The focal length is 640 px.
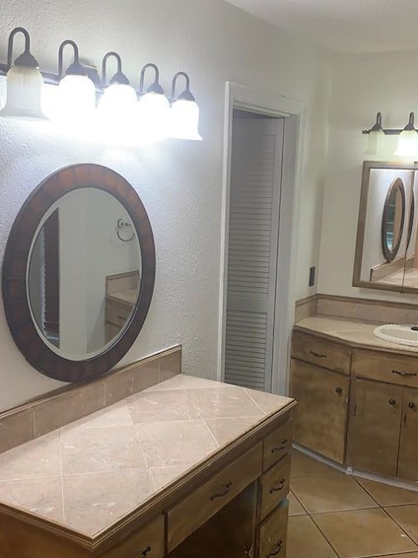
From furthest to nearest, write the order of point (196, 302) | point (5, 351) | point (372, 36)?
point (372, 36) → point (196, 302) → point (5, 351)

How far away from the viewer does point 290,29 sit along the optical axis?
3171 millimetres

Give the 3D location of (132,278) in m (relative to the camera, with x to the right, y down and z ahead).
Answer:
(-0.28, 0.00, 2.36)

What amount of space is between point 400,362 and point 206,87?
5.48 ft

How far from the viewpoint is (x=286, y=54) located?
10.7ft

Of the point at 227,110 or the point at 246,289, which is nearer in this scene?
the point at 227,110

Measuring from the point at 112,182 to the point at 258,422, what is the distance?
952mm

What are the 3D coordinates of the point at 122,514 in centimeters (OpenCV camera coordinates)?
(-21, 57, 154)

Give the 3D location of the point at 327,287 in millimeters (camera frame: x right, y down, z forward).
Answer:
(737, 54, 3991)

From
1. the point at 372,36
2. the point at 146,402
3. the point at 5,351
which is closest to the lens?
the point at 5,351

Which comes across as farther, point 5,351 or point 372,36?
point 372,36

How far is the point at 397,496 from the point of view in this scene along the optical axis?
3288 millimetres

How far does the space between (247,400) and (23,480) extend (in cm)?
93

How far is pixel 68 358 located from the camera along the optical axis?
2.08 m

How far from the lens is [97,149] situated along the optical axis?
2.14 meters

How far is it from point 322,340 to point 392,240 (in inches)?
29.3

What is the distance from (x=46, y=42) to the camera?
76.0 inches

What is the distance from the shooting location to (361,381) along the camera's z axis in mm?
3377

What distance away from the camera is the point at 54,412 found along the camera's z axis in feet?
6.67

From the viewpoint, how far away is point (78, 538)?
145 cm

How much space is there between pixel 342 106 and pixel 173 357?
2026 mm

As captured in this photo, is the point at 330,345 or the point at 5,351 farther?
the point at 330,345

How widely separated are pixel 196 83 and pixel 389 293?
1.85m
